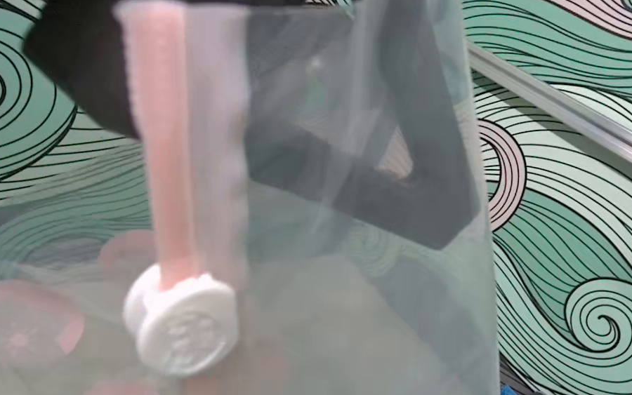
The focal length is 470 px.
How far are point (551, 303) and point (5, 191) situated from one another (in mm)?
676

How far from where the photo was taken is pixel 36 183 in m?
0.557

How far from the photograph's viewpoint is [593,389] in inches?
22.75

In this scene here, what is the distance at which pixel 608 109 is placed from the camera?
1.841 feet

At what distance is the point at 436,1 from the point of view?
0.089 m

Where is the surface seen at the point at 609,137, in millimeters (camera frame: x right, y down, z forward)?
(363, -69, 550)

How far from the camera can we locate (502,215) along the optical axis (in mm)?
675

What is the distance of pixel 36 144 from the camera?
53.3cm

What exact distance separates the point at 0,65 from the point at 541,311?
0.680 m

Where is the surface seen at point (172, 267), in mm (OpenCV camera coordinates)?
(-19, 9, 68)

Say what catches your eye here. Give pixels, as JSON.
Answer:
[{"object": "clear plastic zipper bag", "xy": [370, 365]}]

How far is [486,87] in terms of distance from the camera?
2.272 feet

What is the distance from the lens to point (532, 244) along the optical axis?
642 mm
